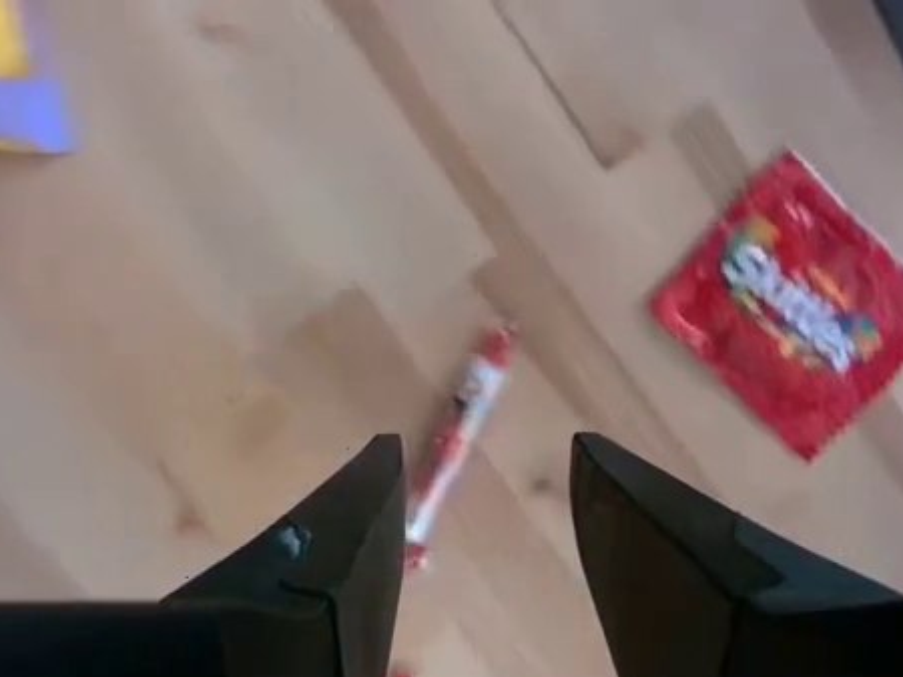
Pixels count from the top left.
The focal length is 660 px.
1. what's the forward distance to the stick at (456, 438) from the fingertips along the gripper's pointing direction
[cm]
10.0 cm.
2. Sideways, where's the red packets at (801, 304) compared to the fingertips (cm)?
Right: 11.3 cm.
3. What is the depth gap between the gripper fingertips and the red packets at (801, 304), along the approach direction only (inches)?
4.7 in.
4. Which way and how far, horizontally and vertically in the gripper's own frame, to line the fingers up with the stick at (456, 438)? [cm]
Left: 0.6 cm and down: 4.7 cm.
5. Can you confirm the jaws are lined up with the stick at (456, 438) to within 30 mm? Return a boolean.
False
